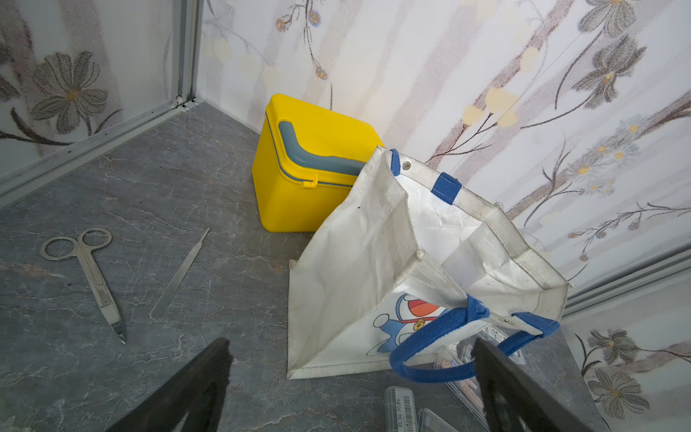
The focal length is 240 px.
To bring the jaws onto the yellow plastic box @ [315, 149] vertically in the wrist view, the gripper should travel 13 millimeters up.
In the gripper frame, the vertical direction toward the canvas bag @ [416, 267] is down.
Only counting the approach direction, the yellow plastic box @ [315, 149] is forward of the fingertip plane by 265 millimeters.
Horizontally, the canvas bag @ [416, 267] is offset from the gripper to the right.
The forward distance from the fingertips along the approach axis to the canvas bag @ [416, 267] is 78 millimeters.
